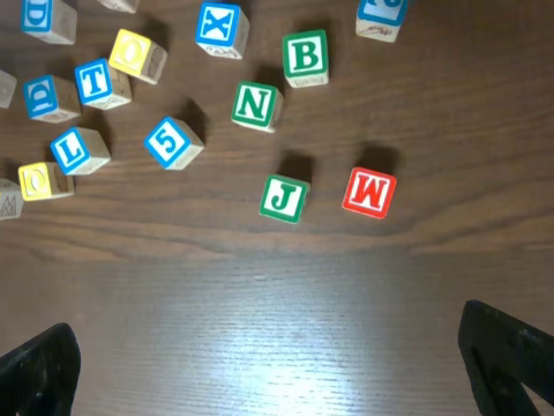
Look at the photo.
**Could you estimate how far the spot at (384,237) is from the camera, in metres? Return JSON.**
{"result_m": 0.291}

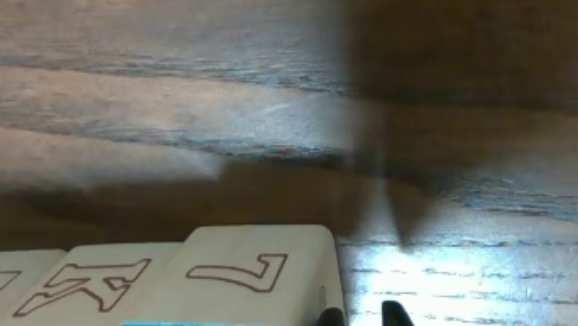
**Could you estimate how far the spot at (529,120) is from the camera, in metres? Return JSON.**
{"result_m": 0.090}

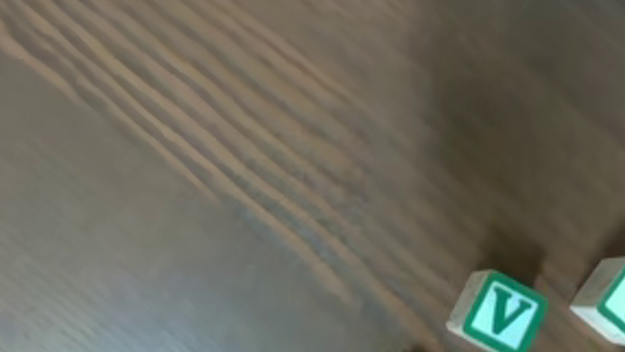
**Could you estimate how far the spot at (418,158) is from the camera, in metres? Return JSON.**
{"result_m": 0.334}

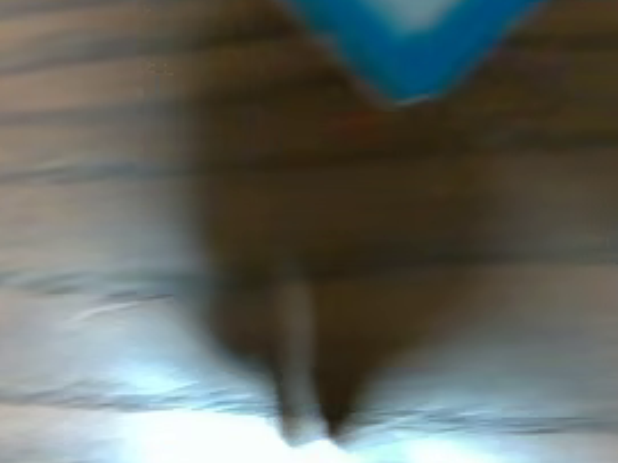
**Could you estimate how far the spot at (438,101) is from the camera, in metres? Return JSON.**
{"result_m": 0.092}

